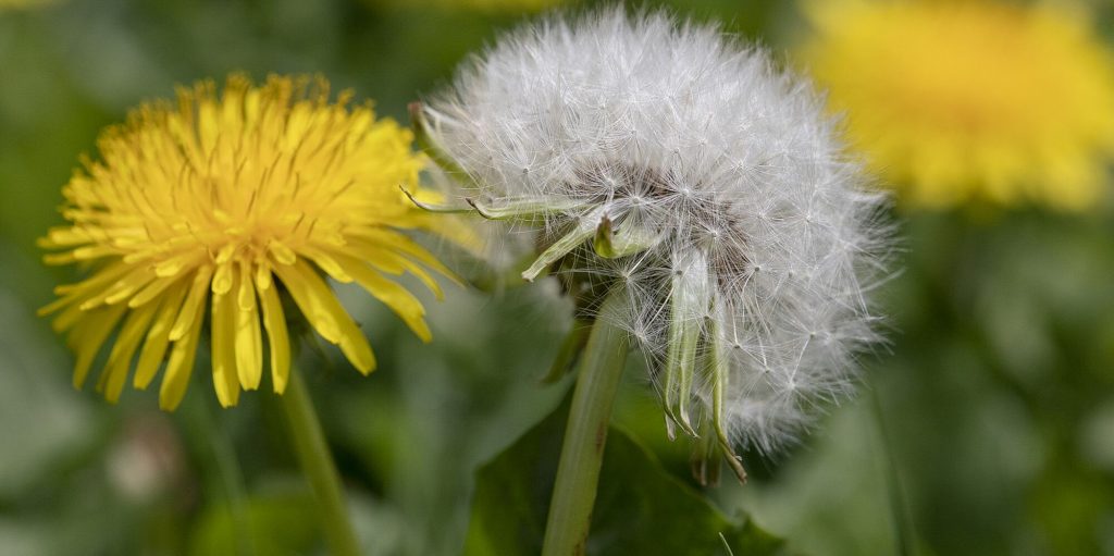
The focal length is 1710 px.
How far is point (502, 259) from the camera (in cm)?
16.4
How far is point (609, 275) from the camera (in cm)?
14.8
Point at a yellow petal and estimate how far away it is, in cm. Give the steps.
Position in the image: (225, 346)
Opposite edges: (225, 407), (229, 272)
Apparent span = √((229 - 225)² + (407 - 272)²) = 135 px
True span ≈ 1.2 cm
Distance = focal length · true span / apparent span = 1710 · 1.2 / 135 = 15.2 cm
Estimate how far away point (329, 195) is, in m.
0.16
